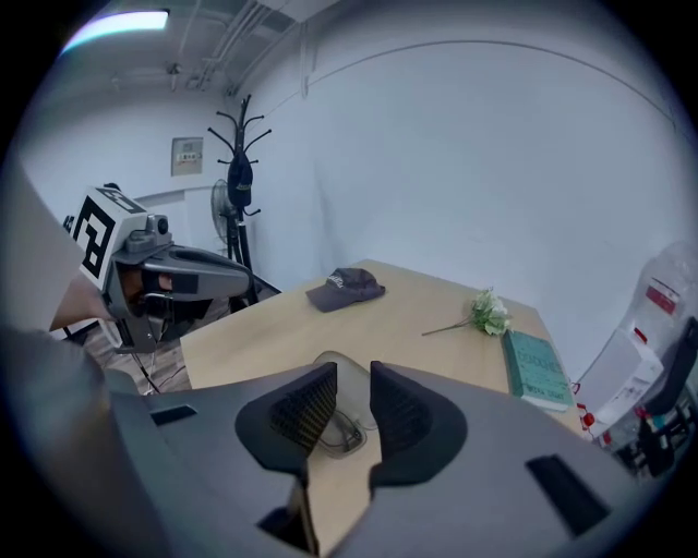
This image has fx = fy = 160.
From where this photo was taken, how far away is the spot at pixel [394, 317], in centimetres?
53.8 cm
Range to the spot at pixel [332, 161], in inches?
43.5 in
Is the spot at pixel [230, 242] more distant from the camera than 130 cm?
nope
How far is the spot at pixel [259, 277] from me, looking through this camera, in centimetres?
248.9 cm
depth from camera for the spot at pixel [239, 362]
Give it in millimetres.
328 mm
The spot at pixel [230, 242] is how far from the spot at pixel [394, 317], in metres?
1.096 m
